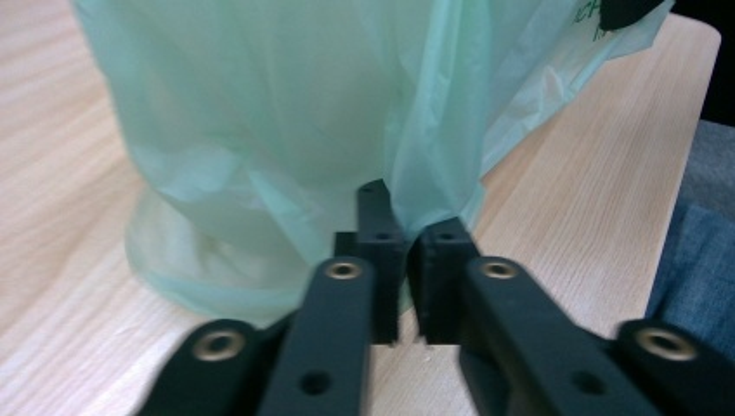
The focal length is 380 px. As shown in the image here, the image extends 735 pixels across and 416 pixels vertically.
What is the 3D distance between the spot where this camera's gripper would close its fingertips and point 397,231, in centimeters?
2.8

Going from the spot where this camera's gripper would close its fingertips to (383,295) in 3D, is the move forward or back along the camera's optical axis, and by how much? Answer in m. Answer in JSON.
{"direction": "back", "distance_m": 0.030}

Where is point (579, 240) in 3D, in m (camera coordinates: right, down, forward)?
(0.116, 0.017, 0.204)

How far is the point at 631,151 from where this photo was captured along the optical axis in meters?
0.248

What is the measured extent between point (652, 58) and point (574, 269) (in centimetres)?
24.6

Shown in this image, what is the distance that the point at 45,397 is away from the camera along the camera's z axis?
0.150 meters

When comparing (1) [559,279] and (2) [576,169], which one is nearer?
(1) [559,279]

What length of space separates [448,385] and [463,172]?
105 millimetres

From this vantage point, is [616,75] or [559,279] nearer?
[559,279]

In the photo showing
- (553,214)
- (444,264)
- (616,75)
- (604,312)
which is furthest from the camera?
(616,75)

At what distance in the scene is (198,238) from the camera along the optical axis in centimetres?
19.6

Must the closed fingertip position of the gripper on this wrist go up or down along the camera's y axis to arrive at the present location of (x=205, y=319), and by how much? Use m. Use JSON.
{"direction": "down", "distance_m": 0.043}

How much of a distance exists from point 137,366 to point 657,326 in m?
0.180

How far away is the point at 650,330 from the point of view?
0.060 metres

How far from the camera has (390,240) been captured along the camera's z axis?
83 millimetres

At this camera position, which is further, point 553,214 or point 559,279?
point 553,214

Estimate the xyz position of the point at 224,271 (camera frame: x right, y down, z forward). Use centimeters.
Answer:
(-7.1, 3.1, 18.7)

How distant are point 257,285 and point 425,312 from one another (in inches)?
4.70

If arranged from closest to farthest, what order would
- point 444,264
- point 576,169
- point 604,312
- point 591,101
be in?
point 444,264
point 604,312
point 576,169
point 591,101

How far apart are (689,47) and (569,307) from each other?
30.7 centimetres

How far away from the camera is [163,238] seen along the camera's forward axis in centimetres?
19.6

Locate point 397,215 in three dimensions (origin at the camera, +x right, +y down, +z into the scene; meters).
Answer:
(0.008, 0.002, 0.096)

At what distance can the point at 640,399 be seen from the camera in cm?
4.5

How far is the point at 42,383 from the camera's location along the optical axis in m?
0.153

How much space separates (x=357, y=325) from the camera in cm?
6.1

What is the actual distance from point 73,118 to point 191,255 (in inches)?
5.90

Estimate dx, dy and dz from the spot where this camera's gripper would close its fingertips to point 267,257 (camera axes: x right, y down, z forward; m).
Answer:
(-0.060, 0.017, 0.077)
